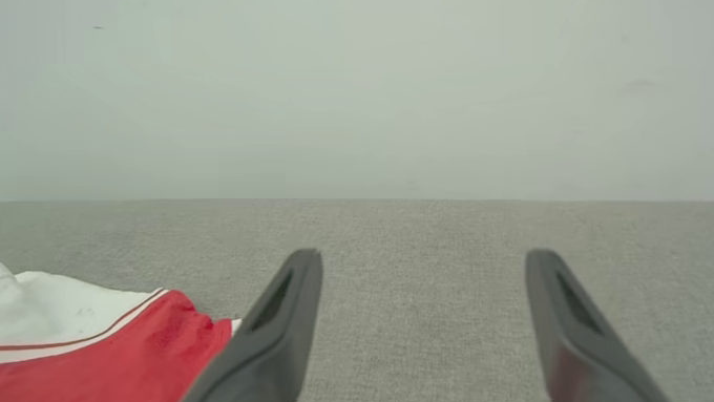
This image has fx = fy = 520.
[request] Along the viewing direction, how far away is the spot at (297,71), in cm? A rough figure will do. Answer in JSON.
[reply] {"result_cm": 64}
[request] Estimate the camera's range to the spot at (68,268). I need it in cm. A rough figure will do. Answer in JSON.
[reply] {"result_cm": 45}
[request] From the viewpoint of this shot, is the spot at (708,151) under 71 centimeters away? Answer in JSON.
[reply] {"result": true}
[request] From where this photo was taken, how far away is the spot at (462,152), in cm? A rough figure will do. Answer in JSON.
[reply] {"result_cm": 64}
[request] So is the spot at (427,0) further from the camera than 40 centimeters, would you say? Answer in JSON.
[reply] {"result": true}
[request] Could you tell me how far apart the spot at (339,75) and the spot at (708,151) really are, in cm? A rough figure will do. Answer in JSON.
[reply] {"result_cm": 45}
